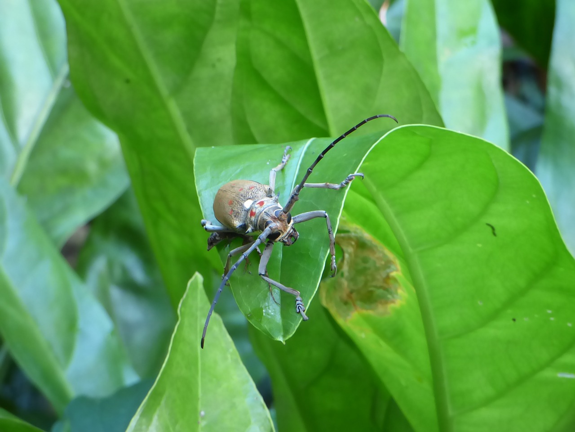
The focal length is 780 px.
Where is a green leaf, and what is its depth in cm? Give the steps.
Pixel: (311, 232)
Opposite edges: (268, 335), (293, 143)
Size in pixels = √((293 − 268)² + (335 − 143)²) = 194 px
Real size ≈ 5.1 cm
Depth = focal length × real size / size in pixels = 780 × 5.1 / 194 = 20.5 cm
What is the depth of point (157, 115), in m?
0.27
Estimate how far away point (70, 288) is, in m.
0.30
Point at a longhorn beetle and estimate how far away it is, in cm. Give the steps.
Pixel: (267, 219)
Opposite edges: (201, 345), (381, 114)
Size in pixels = √((381 − 201)² + (345 − 114)²) = 293 px
Real size ≈ 10.1 cm
Depth = focal length × real size / size in pixels = 780 × 10.1 / 293 = 26.9 cm
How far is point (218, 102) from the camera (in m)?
0.26
